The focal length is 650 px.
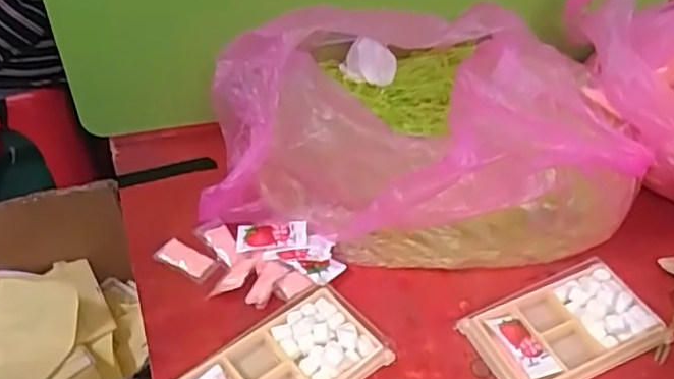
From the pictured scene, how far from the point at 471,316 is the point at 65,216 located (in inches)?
34.84

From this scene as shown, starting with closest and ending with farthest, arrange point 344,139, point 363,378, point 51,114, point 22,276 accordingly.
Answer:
point 363,378 → point 344,139 → point 22,276 → point 51,114

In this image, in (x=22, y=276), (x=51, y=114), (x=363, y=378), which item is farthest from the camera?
(x=51, y=114)

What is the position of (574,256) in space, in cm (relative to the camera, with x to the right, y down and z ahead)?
(19.7, 5.5, 53.2)

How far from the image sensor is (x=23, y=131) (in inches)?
51.95

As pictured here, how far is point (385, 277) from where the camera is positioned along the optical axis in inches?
20.51

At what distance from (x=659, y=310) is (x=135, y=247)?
1.389 ft

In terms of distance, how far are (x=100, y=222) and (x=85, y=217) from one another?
27 millimetres

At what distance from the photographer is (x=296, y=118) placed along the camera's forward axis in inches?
20.45

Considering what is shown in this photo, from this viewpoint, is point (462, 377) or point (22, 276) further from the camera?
point (22, 276)

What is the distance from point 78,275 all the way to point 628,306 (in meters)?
1.042

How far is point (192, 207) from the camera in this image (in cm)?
55.4

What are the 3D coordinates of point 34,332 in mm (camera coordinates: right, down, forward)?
(-524, 247, 1124)

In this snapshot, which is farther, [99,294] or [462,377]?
[99,294]

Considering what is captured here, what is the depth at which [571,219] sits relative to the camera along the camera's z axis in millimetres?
504

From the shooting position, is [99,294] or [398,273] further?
[99,294]

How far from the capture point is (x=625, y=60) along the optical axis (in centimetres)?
51.6

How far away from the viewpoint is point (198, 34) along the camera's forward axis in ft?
1.805

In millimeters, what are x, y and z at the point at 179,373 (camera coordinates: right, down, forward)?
(-108, 126, 445)

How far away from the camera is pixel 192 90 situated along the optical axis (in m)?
0.708

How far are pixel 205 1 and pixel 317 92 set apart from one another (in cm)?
11.2

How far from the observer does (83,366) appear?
105.8 cm

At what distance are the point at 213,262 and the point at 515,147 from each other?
0.251 meters
